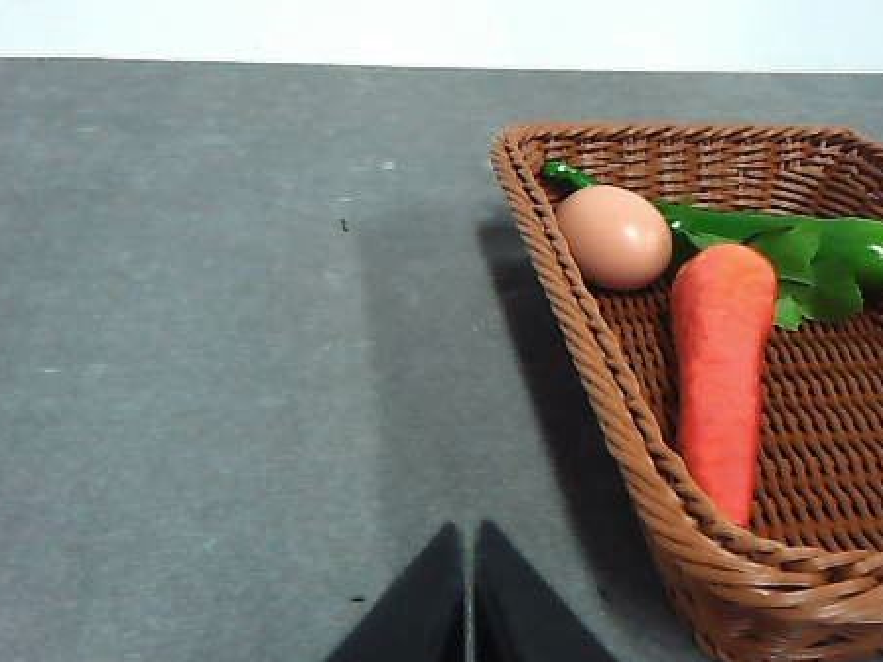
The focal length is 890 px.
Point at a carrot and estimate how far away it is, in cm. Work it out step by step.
Pixel: (724, 369)
Edge pixels: (679, 379), (761, 387)
Size in pixels = sqrt((761 - 679)**2 + (387 - 379)**2) = 82 px
Actual size ~ 2.8 cm
Distance from the camera = focal length * actual size / size in pixels = 890 * 2.8 / 82 = 30.4 cm
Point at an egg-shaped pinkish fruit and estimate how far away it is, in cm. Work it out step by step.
Pixel: (613, 235)
Edge pixels: (594, 186), (644, 287)
Size in pixels = sqrt((644 - 594)**2 + (287 - 186)**2) = 113 px
Actual size ~ 5.1 cm
Distance from the camera = focal length * actual size / size in pixels = 890 * 5.1 / 113 = 40.2 cm
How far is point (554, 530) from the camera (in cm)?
29.9
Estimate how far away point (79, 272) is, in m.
0.422
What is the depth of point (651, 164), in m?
0.455
